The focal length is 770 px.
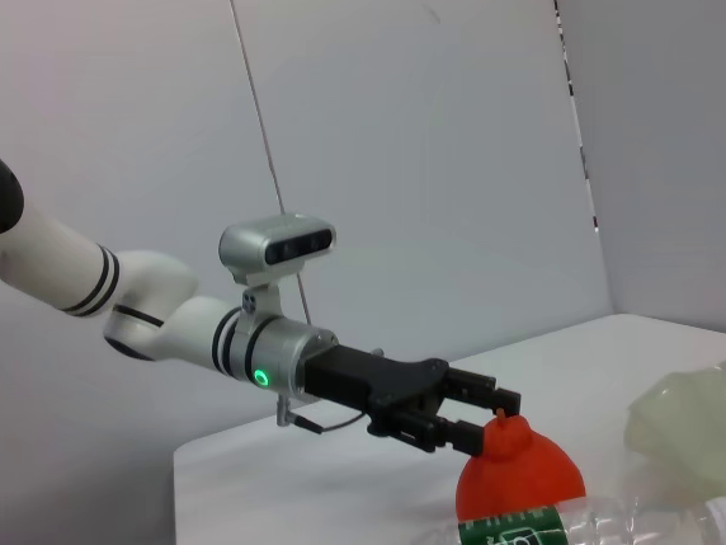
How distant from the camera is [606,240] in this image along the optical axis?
1002 mm

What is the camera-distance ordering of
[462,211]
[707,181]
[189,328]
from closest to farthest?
[189,328] < [707,181] < [462,211]

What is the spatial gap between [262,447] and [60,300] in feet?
0.94

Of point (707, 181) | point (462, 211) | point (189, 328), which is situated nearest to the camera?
point (189, 328)

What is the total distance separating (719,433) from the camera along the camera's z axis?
1.761 ft

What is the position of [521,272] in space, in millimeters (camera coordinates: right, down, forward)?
(205, 0, 990)

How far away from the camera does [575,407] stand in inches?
28.38

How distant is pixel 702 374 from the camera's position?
0.57 m

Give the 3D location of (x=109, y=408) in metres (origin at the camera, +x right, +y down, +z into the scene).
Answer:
(-0.279, 0.150, 0.865)

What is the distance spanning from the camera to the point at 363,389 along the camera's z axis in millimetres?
548

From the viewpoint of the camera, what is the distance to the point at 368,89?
910 mm

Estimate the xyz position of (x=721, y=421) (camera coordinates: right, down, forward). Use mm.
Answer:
(255, 106, 544)

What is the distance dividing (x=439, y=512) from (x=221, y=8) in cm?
58.8

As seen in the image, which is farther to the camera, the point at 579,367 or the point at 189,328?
the point at 579,367

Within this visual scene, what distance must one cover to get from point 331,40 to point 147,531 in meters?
0.60

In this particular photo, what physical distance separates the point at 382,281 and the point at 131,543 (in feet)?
1.36

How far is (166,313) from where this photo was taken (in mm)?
643

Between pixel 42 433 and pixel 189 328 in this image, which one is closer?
pixel 189 328

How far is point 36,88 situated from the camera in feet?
2.67

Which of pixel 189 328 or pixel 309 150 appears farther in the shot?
pixel 309 150

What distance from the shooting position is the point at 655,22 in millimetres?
814

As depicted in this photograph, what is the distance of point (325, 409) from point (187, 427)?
6.27 inches

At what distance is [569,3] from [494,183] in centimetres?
23.6
